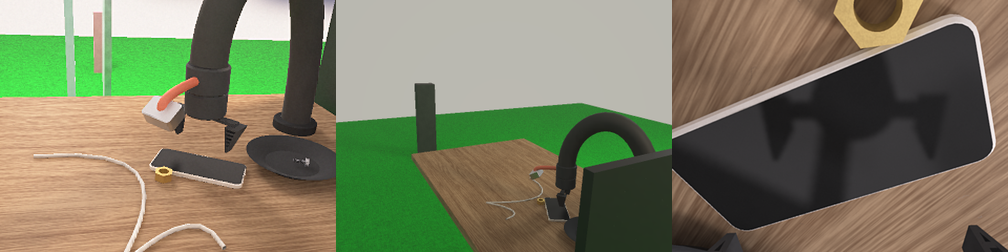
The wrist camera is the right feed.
the spot at pixel x=732, y=185 vs the phone @ x=842, y=129, which is further away Answer: spot at pixel x=732, y=185
How far away does the nut @ x=880, y=30 sit from the point where this was shot in inches? Leave out the unit. Answer: 3.6
is the spot at pixel x=1007, y=241 further away than 5 inches from cam Answer: yes
Order the spot at pixel x=737, y=164 and the spot at pixel x=939, y=103 by distance to the camera: which is closest? Answer: spot at pixel x=939, y=103
Is the gap between the camera and the spot at pixel x=874, y=111 smaller than 3.3 inches? Answer: no
the spot at pixel x=935, y=123 further than 2 inches from cam Answer: yes
Can you tell if the spot at pixel x=977, y=60 is more than 6 inches away from the camera? Answer: no
